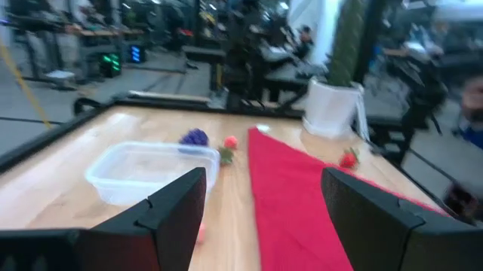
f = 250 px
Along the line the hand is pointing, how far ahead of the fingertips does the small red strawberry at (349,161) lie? 363 millimeters
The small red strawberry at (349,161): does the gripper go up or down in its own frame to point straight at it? down
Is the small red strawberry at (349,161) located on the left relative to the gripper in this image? no
